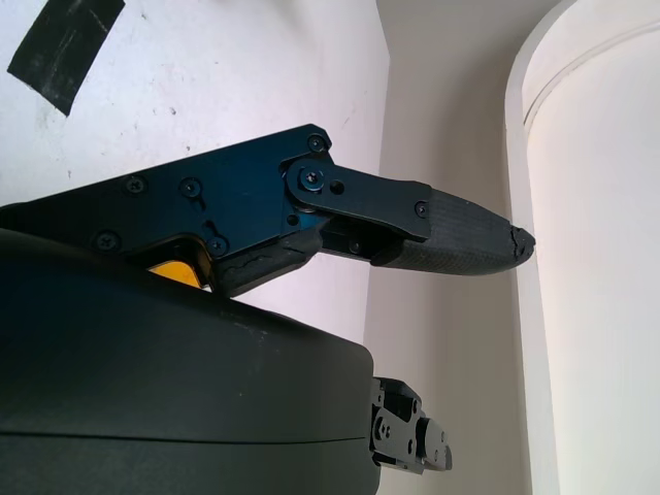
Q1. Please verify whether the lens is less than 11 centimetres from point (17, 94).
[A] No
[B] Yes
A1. [A] No

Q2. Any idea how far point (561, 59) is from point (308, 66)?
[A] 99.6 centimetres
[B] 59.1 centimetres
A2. [A] 99.6 centimetres

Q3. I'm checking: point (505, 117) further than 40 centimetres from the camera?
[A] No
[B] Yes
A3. [B] Yes

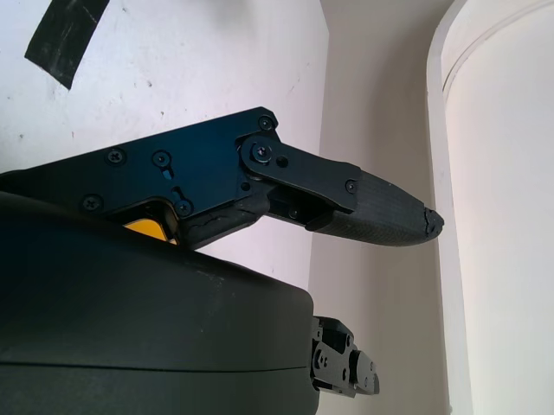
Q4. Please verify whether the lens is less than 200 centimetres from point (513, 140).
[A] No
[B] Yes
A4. [B] Yes

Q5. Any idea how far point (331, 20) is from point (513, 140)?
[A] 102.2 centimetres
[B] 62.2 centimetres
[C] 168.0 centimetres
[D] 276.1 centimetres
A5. [B] 62.2 centimetres

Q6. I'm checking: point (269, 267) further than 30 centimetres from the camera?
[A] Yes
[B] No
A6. [A] Yes

